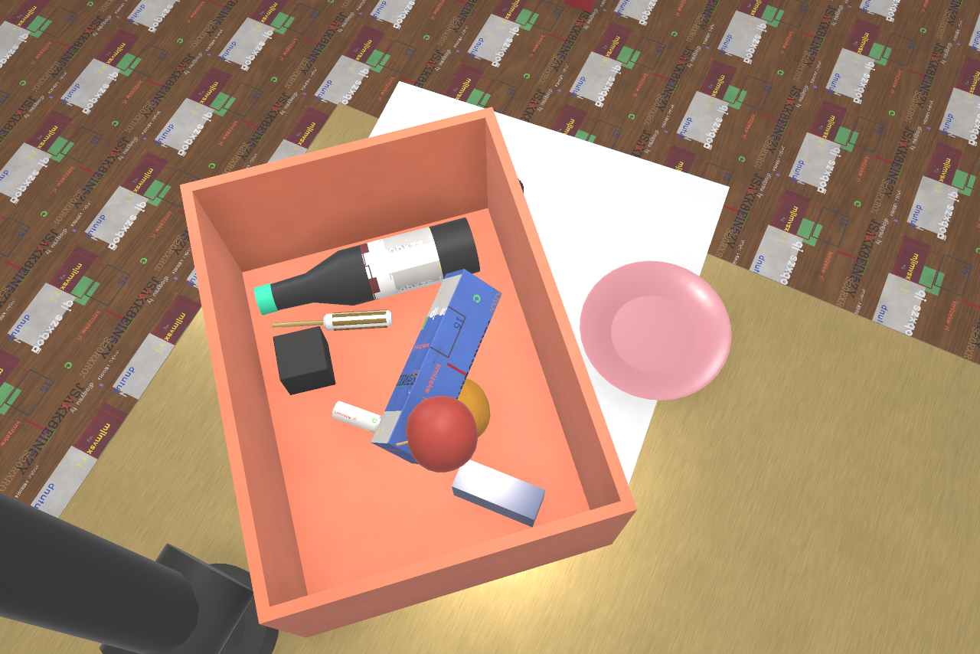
What's the distance to the screwdriver at 347,321 from the camera position, in mm? A rough figure will do. Answer in JSON.
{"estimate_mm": 910}
Where along the depth axis is the spot at 487,319, counting from the camera, in mm? A rough figure will do. Answer in JSON.
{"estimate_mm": 827}
Has the block at 304,361 got more than 400 millimetres of space between it and the camera? Answer in JSON.
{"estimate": true}
What's the distance to the box at 439,354 from the camera position, in mm? A rough figure will do. Answer in JSON.
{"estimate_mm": 796}
The battery at 356,416 is how far from the camera, in mm? A rough figure will do. Answer in JSON.
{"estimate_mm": 869}
Which sits further from the lens, the spot at 378,41 or the spot at 469,361? Answer in JSON.
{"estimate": "spot at 378,41"}
which is deeper the spot at 969,639 or the spot at 518,153
Answer in JSON.
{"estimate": "spot at 518,153"}
What depth does the camera see the spot at 509,253 at, in mm? A rough figure will do. Answer in JSON.
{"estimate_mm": 912}
